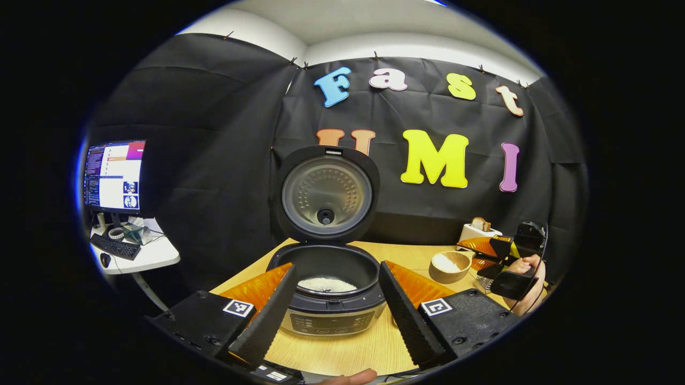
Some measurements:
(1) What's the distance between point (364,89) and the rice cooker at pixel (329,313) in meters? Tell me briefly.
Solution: About 1.073m.
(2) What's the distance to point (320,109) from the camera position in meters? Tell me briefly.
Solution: That's 0.890m.
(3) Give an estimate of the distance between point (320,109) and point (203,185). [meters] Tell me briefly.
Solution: I get 0.801m.
